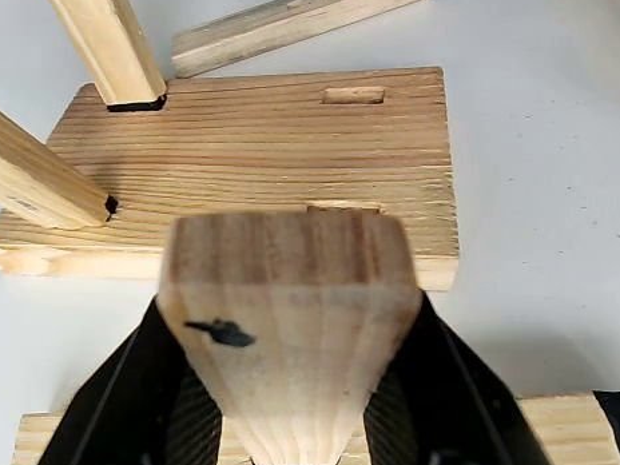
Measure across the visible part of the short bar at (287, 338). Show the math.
Actual size ≈ 3.4 cm
Edges: (178, 341), (406, 336)
Apparent size = sqrt((406 - 178)^2 + (341 - 336)^2) = 228 px
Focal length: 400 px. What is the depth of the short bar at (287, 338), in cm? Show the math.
Distance from the camera = focal length * actual size / apparent size = 400 * 3.4 / 228 = 6.0 cm
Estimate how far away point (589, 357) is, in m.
0.159
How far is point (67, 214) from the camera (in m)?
0.191
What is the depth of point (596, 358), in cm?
15.8
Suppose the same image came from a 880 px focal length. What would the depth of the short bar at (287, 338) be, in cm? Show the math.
Distance from the camera = focal length * actual size / apparent size = 880 * 3.4 / 228 = 13.1 cm
